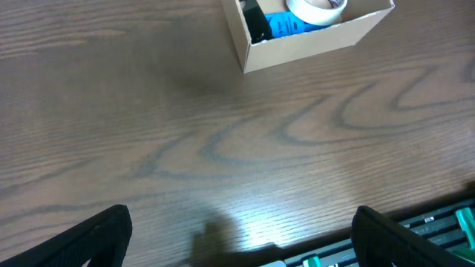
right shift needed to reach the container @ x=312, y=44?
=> yes
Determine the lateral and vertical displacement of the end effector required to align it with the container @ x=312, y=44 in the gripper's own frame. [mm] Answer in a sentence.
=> The alignment correction needed for the container @ x=312, y=44 in the gripper's frame is 99 millimeters right and 37 millimeters up.
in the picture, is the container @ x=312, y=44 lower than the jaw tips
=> No.
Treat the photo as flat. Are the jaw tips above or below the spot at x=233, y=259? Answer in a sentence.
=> In the photo, the jaw tips are above the spot at x=233, y=259.
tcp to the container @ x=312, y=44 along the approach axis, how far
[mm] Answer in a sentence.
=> Ignoring sideways offset, the container @ x=312, y=44 is ahead of the fingertips along the approach axis by 277 millimeters.
